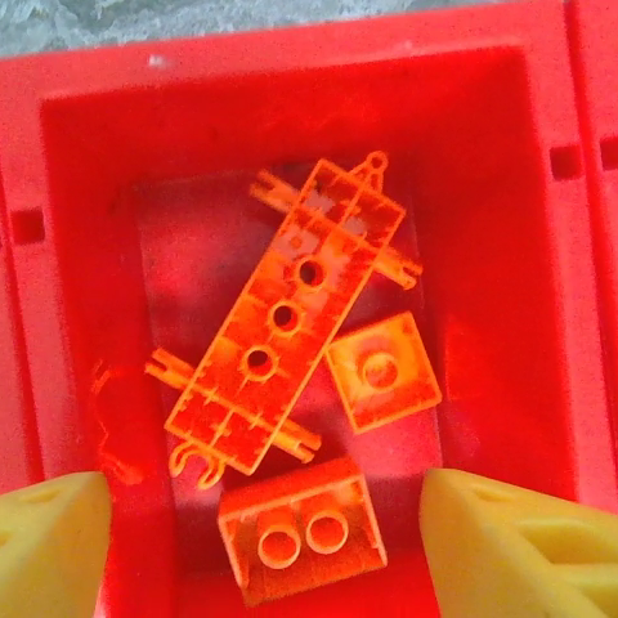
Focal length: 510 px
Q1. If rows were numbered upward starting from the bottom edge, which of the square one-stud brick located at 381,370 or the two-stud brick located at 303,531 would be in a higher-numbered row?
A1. the square one-stud brick

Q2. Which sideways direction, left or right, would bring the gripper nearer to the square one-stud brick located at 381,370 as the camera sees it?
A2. right

